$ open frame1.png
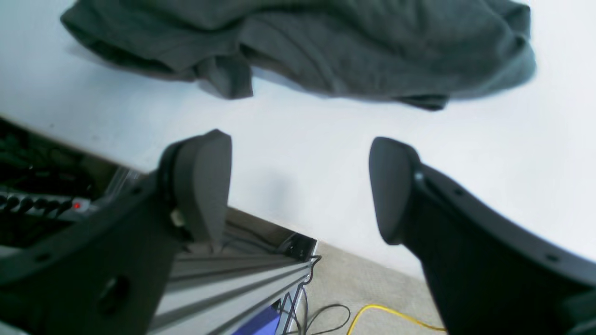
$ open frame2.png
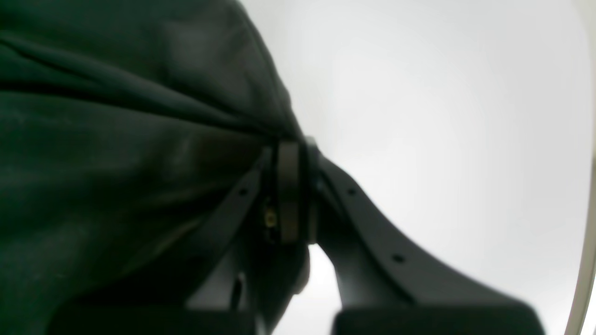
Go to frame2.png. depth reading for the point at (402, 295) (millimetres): 49
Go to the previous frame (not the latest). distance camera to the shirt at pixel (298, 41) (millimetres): 229
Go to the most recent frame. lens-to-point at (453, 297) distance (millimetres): 48
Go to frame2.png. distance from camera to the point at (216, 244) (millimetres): 64
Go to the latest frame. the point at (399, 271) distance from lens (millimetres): 54
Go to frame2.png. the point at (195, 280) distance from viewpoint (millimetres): 53
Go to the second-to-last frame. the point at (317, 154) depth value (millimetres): 230
